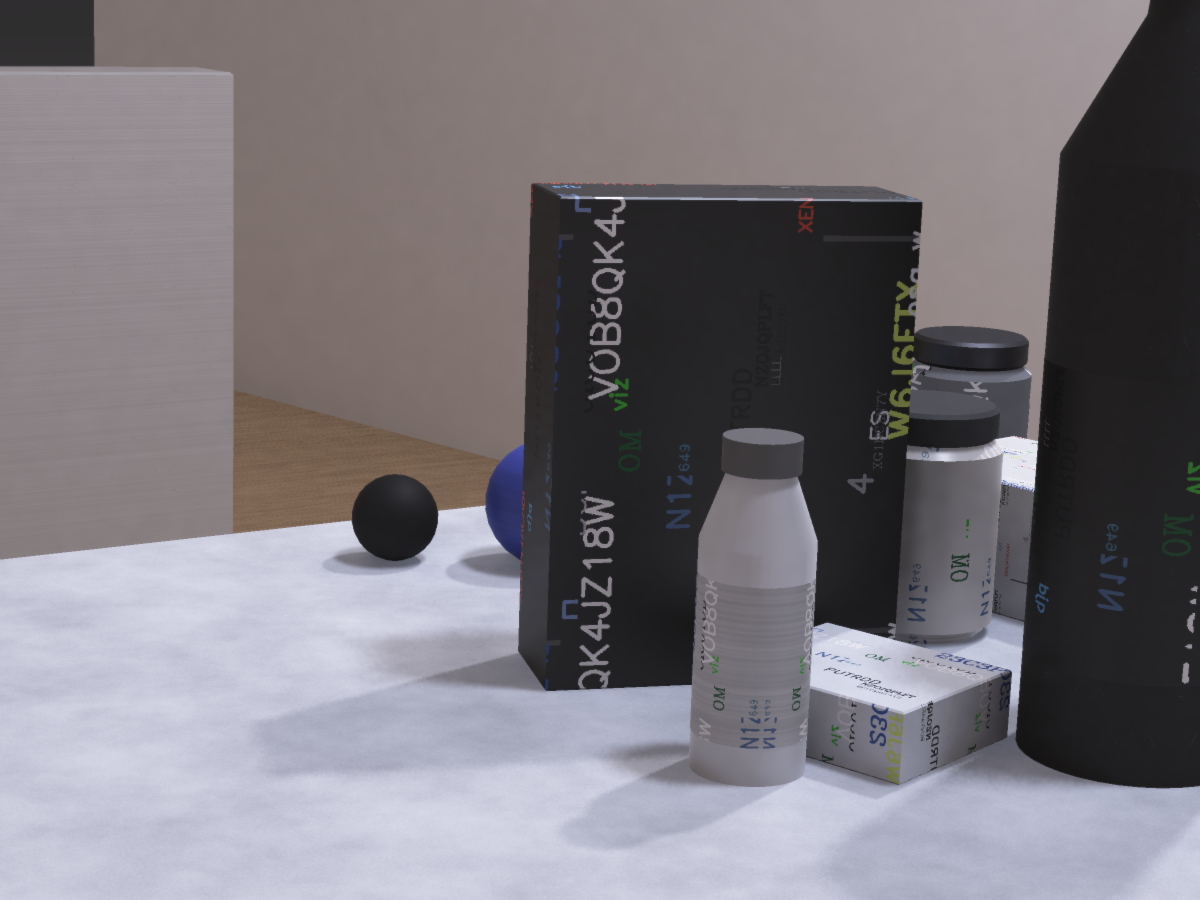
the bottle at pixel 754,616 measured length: 5 inches
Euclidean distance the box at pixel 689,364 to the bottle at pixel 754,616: 6 inches
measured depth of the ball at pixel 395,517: 45 inches
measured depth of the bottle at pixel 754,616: 33 inches
